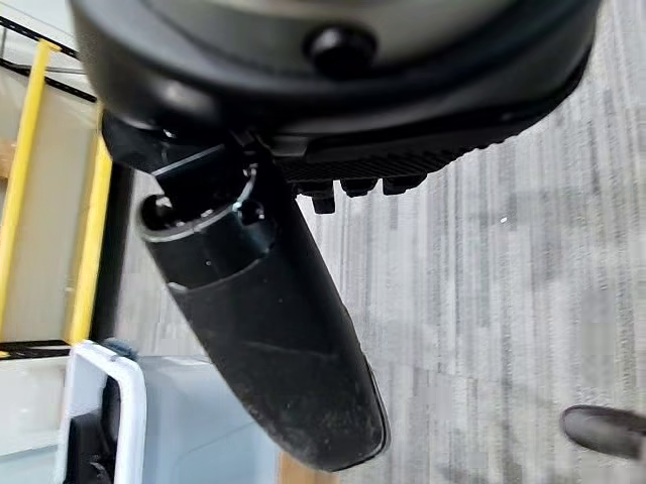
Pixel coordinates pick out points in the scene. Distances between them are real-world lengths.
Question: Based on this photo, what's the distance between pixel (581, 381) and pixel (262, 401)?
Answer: about 57.9 centimeters

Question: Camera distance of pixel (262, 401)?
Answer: about 6.4 centimeters

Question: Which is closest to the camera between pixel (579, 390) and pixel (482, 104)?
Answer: pixel (482, 104)

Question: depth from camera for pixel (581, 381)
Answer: about 44.7 centimeters

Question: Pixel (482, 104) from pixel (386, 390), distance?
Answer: about 70.7 centimeters

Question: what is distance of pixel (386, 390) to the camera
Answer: about 66.4 centimeters

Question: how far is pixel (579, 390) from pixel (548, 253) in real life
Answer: about 21.2 centimeters

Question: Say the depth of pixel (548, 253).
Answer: about 49.7 centimeters

